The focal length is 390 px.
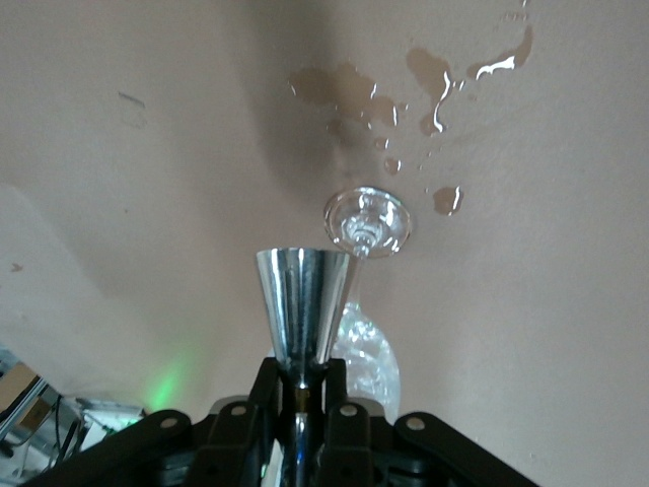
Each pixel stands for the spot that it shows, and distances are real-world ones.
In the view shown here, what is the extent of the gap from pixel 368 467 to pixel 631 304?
0.321 meters

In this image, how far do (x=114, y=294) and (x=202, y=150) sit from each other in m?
0.271

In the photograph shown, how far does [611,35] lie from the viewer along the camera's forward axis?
196mm

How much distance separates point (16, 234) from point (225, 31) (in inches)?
14.15

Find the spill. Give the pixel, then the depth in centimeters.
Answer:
[435, 76], 22.8 centimeters

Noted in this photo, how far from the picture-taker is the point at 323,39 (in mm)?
227

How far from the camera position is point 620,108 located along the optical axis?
21.7cm

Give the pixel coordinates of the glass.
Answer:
[367,219]

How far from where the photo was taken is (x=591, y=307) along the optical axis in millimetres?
321

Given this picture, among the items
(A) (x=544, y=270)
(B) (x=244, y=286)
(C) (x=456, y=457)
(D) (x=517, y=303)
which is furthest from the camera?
(B) (x=244, y=286)

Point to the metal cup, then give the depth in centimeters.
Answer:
(302,305), 14.0 centimeters

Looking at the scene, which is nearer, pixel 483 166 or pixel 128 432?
pixel 128 432

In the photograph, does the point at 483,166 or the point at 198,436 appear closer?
the point at 198,436

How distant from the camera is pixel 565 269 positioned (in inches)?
11.82

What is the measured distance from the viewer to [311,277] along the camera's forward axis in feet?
0.457

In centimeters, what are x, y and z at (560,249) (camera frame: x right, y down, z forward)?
(17.2, 0.1, 28.9)

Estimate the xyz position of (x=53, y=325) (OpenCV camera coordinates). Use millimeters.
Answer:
(-400, 113, 568)

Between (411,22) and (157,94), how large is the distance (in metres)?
0.178

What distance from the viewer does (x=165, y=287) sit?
0.436 metres

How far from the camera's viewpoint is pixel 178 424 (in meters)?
0.110
